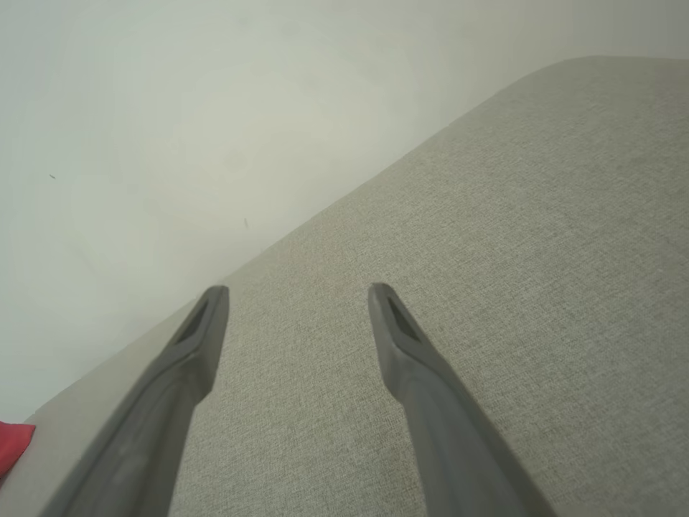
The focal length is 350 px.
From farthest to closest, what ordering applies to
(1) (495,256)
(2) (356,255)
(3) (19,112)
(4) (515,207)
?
(3) (19,112), (2) (356,255), (4) (515,207), (1) (495,256)

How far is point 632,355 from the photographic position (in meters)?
0.16

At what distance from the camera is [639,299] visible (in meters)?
0.17

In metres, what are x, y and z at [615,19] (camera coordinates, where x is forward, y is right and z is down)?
(0.551, 0.399, -0.352)

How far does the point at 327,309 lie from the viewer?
28.3cm

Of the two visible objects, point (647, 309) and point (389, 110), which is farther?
point (389, 110)

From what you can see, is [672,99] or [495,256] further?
[672,99]

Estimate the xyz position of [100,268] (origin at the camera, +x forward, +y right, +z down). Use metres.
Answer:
(0.608, -0.454, 0.016)

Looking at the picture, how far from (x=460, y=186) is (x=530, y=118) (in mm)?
102

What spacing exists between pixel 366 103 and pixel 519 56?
23.8cm

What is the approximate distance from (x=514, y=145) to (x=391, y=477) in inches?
11.28

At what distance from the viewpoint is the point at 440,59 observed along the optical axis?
545mm

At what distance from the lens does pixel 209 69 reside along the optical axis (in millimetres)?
502

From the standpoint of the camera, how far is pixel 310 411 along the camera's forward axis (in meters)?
0.22

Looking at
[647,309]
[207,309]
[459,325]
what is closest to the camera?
[207,309]

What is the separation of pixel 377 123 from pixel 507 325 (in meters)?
0.45

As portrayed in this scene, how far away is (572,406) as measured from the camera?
0.512ft

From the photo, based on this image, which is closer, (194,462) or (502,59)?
(194,462)

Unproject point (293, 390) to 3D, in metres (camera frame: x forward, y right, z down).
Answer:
(0.239, -0.036, 0.094)

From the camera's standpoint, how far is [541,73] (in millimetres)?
428

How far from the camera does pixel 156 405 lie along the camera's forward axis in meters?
0.07

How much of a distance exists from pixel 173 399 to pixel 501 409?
0.16 meters

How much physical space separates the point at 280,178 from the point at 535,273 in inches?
17.99
